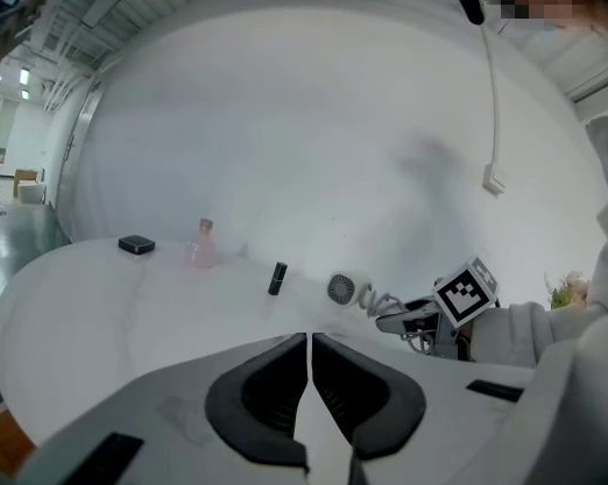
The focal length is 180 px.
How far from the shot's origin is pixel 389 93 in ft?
1.61

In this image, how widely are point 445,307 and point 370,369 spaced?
214 millimetres

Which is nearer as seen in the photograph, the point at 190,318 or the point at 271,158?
the point at 190,318

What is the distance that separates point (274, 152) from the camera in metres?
0.57

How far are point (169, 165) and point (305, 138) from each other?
62.8 centimetres

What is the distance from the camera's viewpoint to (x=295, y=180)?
0.57m

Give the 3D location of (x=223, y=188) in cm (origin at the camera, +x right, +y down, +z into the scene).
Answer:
(-30.3, -20.3, 61.6)

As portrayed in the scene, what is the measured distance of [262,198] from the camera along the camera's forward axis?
1.940 ft

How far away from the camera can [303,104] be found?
1.795 feet

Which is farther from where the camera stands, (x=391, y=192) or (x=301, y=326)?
(x=391, y=192)

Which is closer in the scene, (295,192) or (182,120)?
(295,192)

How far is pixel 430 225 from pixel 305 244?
0.42 metres

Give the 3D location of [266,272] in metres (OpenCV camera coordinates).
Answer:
(-0.109, 0.087, 0.497)

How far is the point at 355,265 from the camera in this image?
1.802 ft

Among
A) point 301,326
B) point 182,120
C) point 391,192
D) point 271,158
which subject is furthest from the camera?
point 182,120

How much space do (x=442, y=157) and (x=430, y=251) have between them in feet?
1.07

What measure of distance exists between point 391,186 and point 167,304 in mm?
631

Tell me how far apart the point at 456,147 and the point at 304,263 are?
682 millimetres

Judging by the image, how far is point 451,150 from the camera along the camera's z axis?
1.538 feet

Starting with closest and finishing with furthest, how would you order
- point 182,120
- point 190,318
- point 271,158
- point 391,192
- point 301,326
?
point 190,318, point 301,326, point 391,192, point 271,158, point 182,120

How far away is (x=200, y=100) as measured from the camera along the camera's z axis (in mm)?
618

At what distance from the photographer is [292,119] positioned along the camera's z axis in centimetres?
55.7

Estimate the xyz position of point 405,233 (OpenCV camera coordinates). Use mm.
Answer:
(324, -31, 516)
